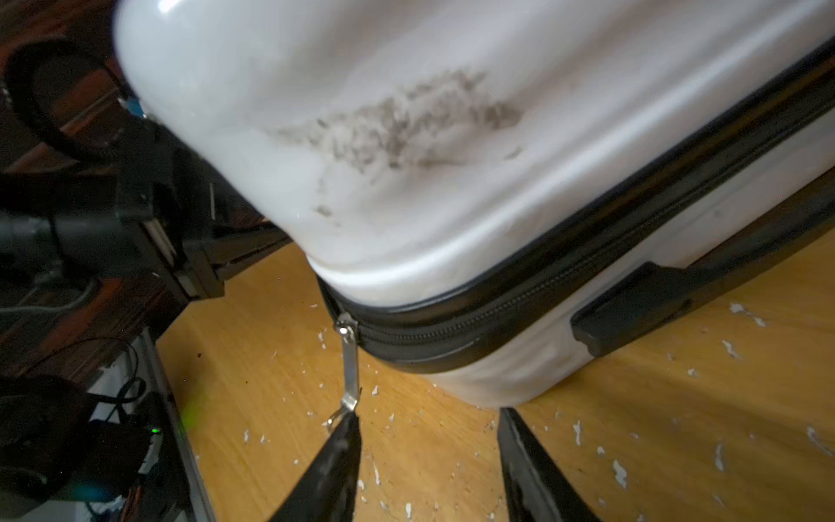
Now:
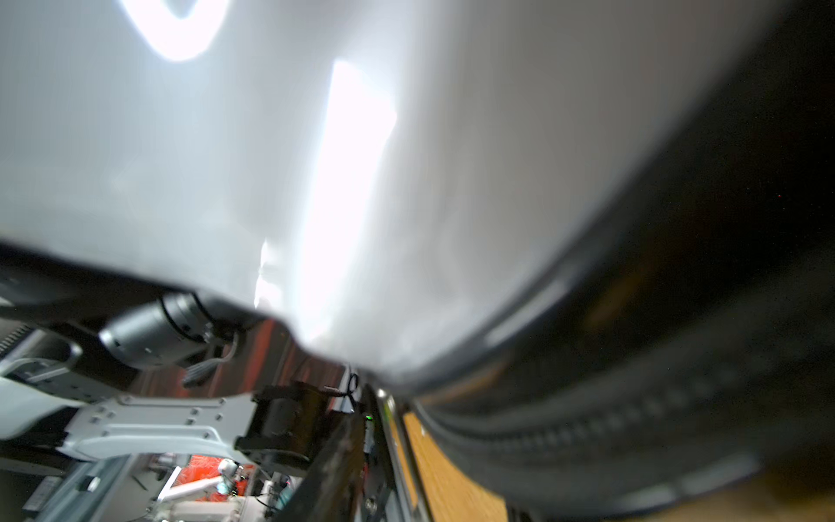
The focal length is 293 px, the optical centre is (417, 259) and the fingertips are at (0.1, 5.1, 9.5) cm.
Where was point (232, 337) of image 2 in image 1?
[85, 286]
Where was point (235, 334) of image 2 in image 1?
[90, 283]
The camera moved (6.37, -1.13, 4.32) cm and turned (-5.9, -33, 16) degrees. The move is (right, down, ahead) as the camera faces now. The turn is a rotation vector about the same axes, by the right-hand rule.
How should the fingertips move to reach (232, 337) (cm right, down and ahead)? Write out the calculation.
In image 1: (85, 286)
Lens distortion: small
Corrected for the turn = (85, 286) rotated by (5.9, 33, -16) degrees = (345, 295)
Shift in x = 345 - 232 = 113 px
Pixels from centre = 345 - 417 = -72 px
Depth = (focal length * move right - pixels from centre * move ahead) / shift = (293 * 6.37 - (-72) * 4.32) / 113 = (1866.41 - (-311.04)) / 113 = 2177.45 / 113 = 19.3 cm
Right of the camera ~ -12.3 cm
Down from the camera ~ 4.8 cm
Offset = (right, down, depth) - fingertips = (-12.3, 4.8, 19.3) - (0.1, 5.1, 9.5) = (-12.4, -0.3, 9.8) cm
Is that point where the fingertips would close? no
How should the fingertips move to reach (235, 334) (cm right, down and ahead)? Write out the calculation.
In image 1: (90, 283)
Lens distortion: small
Corrected for the turn = (90, 283) rotated by (5.9, 33, -16) degrees = (346, 292)
Shift in x = 346 - 235 = 111 px
Pixels from centre = 346 - 417 = -71 px
Depth = (focal length * move right - pixels from centre * move ahead) / shift = (293 * 6.37 - (-71) * 4.32) / 111 = (1866.41 - (-306.72)) / 111 = 2173.13 / 111 = 19.6 cm
Right of the camera ~ -12.2 cm
Down from the camera ~ 4.7 cm
Offset = (right, down, depth) - fingertips = (-12.2, 4.7, 19.6) - (0.1, 5.1, 9.5) = (-12.3, -0.4, 10.1) cm
Is that point where the fingertips would close? no
